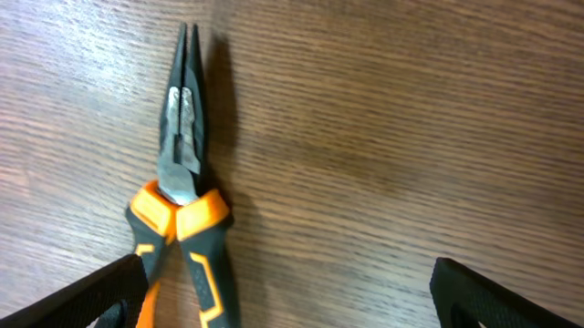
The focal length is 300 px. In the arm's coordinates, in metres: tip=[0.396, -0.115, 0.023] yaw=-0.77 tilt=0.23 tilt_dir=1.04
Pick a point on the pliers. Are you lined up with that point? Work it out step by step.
Pliers: at (177, 210)
Going straight down, the gripper lands at: (293, 226)
Offset right in the image ≈ -0.044 m
Offset up in the image ≈ 0.012 m
Image right, in the arm's axes = (cos(yaw), sin(yaw)) = (cos(-0.77), sin(-0.77)) = (0.718, -0.696)
Image up, in the arm's axes = (-sin(yaw), cos(yaw)) = (0.696, 0.718)
Move = offset right × image right + offset up × image up = -0.044 × (0.718, -0.696) + 0.012 × (0.696, 0.718) = (-0.023, 0.039) m
New position = tip + move = (0.396, -0.115) + (-0.023, 0.039) = (0.373, -0.076) m
Distance to move = √((-0.023)² + 0.039²) = 0.045 m
Lined up (within 0.02 m)? 0.045 ≥ 0.02, so no
